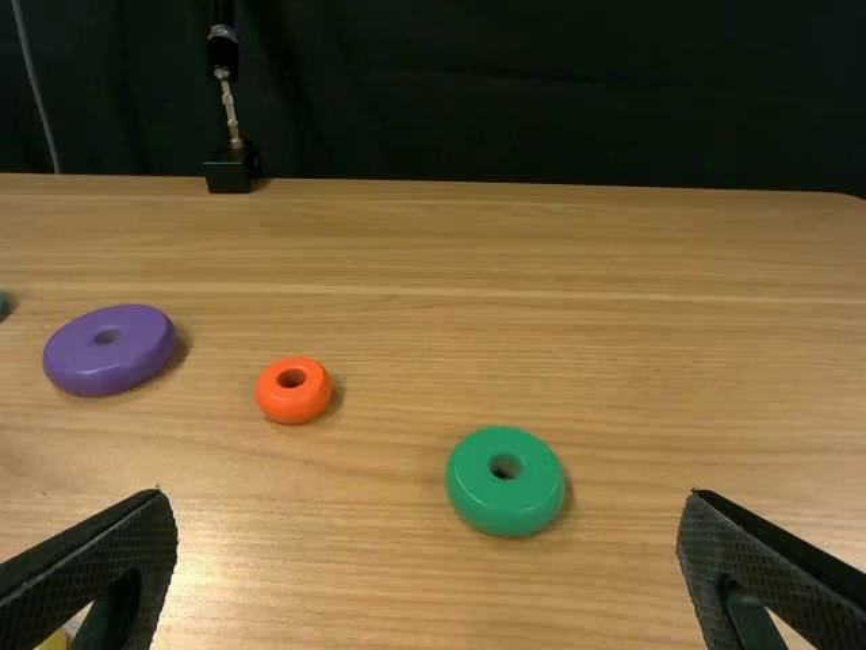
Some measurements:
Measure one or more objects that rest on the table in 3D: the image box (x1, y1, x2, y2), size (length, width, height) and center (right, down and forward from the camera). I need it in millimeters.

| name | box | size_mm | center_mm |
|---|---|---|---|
| green ring | [445, 427, 566, 538] | [55, 53, 21] | [35, 79, 260] |
| orange ring | [256, 358, 333, 424] | [40, 35, 21] | [-80, 42, 306] |

